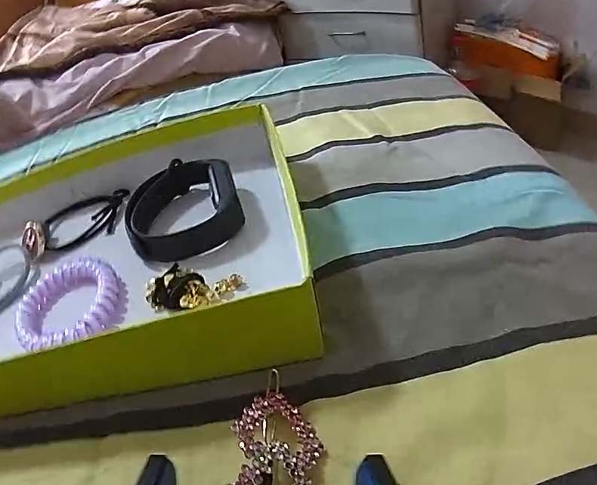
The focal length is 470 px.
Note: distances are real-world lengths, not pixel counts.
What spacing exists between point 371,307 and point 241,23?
43.44 inches

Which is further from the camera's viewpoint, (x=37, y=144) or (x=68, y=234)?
(x=37, y=144)

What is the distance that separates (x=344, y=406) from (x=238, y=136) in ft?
0.55

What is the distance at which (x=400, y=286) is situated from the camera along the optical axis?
6.57 inches

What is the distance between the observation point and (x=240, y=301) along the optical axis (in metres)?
0.13

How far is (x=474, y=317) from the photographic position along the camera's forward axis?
152 millimetres

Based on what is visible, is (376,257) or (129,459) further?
(376,257)

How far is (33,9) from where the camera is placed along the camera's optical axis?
1.90 meters

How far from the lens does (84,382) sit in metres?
0.14

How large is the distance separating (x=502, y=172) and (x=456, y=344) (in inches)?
4.59

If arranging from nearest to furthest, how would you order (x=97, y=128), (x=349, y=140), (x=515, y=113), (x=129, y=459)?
(x=129, y=459) → (x=349, y=140) → (x=97, y=128) → (x=515, y=113)

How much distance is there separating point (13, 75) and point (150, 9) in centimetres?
54.0

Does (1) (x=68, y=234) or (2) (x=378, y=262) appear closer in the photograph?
(2) (x=378, y=262)

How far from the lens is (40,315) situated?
182 mm

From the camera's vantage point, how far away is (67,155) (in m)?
0.34

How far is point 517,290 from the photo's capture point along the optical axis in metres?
0.16

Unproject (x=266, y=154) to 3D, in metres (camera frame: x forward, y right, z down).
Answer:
(0.255, -0.017, -0.049)

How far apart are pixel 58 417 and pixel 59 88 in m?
0.88

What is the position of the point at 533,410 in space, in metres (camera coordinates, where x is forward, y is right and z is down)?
(0.121, 0.072, 0.047)

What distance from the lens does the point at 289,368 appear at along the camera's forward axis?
14.7cm

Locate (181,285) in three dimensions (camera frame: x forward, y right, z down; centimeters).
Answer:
(16.6, -4.2, 1.5)

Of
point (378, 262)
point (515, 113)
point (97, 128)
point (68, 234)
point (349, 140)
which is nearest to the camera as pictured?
point (378, 262)

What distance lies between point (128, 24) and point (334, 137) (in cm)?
116.8
